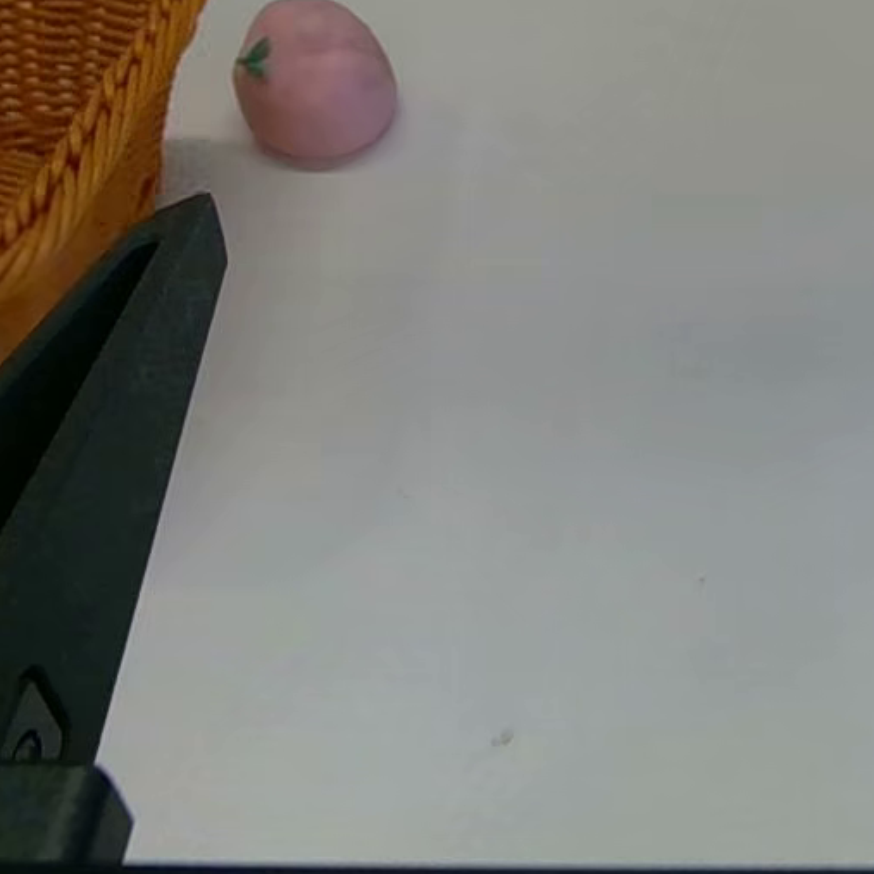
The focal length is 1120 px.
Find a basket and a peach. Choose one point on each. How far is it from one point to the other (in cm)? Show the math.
Basket: pixel (93, 162), depth: about 31.5 cm
Peach: pixel (316, 85), depth: about 40.2 cm
Offset across the image: about 5.8 cm
Depth offset = 40.2 - 31.5 = 8.7 cm
Total distance = sqrt(offset across the image^2 + depth offset^2) = sqrt(5.8^2 + 8.7^2) = 10.5 cm
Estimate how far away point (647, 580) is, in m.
0.287
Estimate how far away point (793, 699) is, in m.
0.261
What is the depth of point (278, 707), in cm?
26.2
